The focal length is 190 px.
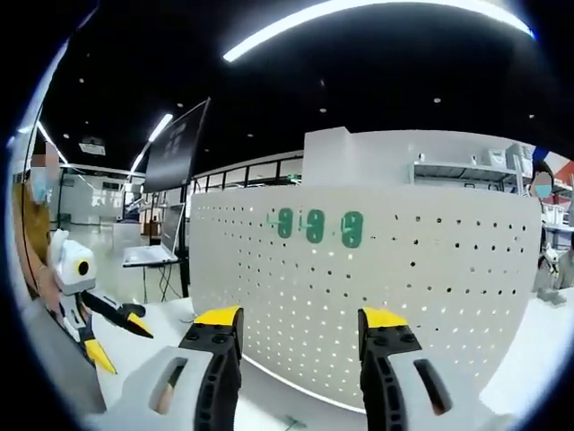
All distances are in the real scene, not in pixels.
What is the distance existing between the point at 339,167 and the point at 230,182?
3.304 meters

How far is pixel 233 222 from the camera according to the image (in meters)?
0.357

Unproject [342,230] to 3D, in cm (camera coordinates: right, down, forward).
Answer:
(5.6, 1.2, 23.3)

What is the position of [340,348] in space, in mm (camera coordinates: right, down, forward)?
(62, 184, 223)

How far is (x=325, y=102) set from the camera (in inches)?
91.03

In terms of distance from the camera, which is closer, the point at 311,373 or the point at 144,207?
the point at 311,373

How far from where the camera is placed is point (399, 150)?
2303 mm

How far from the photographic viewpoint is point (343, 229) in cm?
23.1

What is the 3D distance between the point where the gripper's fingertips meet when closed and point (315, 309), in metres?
0.142

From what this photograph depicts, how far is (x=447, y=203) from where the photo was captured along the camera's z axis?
16.1 centimetres

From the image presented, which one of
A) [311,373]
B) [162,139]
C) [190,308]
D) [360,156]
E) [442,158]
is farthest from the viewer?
[360,156]

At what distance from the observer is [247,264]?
329mm

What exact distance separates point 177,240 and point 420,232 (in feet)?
3.031

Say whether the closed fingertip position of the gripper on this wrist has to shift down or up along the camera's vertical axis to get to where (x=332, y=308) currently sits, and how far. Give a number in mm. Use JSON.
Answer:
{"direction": "down", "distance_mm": 64}

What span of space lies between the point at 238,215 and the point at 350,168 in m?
2.599

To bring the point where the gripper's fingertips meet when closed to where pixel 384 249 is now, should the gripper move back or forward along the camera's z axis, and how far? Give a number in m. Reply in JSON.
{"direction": "forward", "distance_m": 0.075}

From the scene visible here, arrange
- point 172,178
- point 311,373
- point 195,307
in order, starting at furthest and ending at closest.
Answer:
point 172,178 → point 195,307 → point 311,373

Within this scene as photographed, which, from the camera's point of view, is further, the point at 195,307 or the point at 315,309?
the point at 195,307

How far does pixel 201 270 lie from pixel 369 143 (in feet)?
9.299

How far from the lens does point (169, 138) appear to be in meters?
0.712

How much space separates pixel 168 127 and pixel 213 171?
190.38 inches

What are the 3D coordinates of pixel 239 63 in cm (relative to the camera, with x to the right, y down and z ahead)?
(-68.9, -189.4, 162.2)

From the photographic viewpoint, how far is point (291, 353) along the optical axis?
269 millimetres

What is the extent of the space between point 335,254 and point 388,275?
7.3 cm

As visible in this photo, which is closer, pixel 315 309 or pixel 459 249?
pixel 459 249

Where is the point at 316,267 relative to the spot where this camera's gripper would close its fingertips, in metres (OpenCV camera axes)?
(0.014, 0.008, 0.124)

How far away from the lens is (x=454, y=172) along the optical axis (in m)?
1.677
